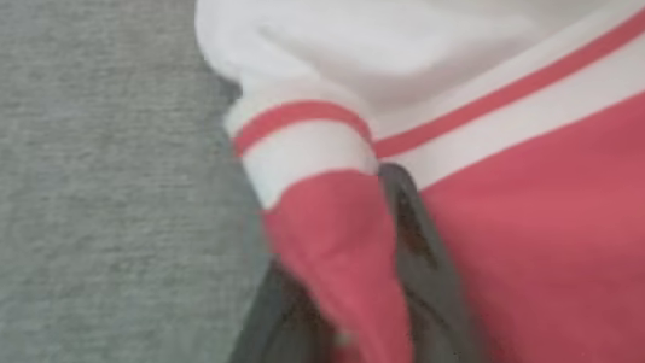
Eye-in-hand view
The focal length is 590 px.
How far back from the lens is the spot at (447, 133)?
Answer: 9.7 cm
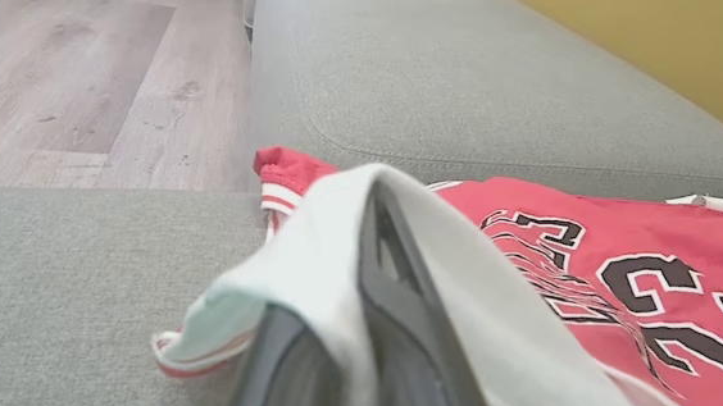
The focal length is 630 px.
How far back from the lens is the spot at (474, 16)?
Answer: 97.1 cm
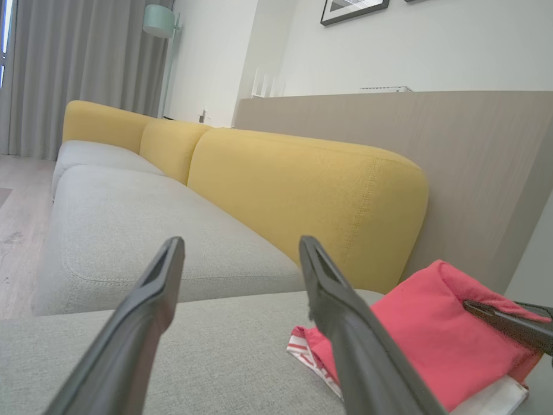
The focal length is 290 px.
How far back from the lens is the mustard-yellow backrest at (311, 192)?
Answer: 82.7 cm
